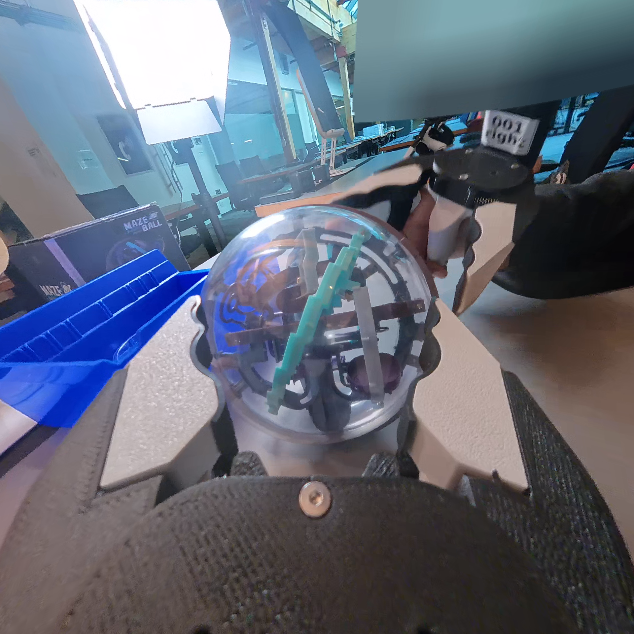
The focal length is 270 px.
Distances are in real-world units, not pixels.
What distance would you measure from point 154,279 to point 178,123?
1.459 ft

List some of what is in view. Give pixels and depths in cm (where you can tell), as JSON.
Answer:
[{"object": "pale table", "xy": [556, 360], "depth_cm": 21.6}, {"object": "clear maze ball", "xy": [315, 326]}, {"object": "dark box", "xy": [86, 247], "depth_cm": 37.1}, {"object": "blue bin", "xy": [79, 342], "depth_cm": 33.1}]

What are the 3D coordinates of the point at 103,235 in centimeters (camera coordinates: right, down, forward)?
(-31.2, -11.9, 38.8)

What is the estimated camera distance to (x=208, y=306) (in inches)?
5.24

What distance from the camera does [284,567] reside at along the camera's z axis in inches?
1.65

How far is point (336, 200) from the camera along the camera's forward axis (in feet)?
0.742

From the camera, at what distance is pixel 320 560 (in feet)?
0.140

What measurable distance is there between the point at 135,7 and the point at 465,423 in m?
0.610

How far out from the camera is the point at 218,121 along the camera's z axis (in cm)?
66.4

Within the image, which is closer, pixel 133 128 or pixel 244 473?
pixel 244 473

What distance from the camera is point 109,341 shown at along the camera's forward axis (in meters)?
0.364

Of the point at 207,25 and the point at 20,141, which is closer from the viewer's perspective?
the point at 207,25

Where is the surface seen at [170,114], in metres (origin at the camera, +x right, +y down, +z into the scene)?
(-0.342, -0.473, 0.622)

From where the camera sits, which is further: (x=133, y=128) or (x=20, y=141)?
(x=133, y=128)

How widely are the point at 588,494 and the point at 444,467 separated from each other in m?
0.027

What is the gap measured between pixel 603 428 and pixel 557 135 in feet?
22.278

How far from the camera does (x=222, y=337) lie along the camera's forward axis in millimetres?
132

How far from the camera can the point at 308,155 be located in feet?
12.857
